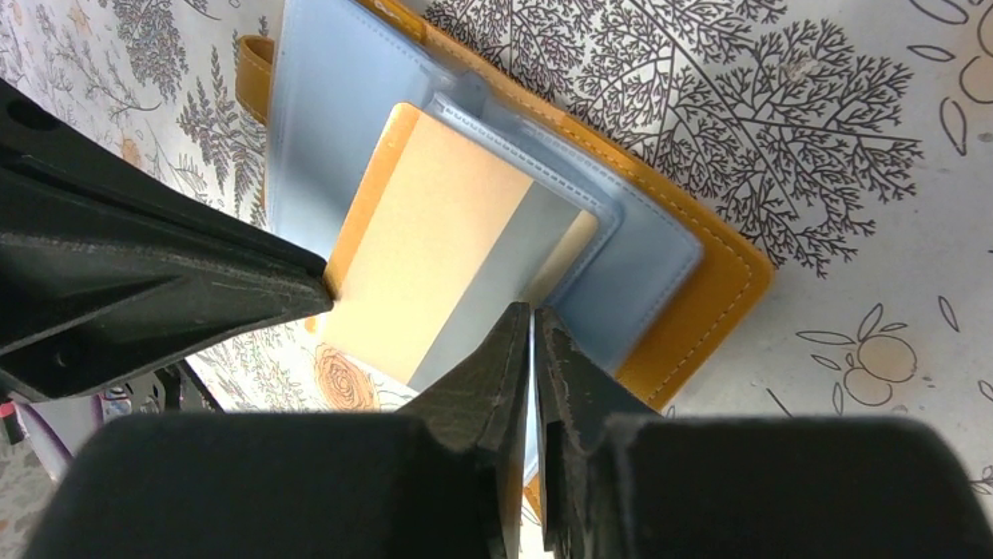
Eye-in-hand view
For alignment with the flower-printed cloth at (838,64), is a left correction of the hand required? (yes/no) No.
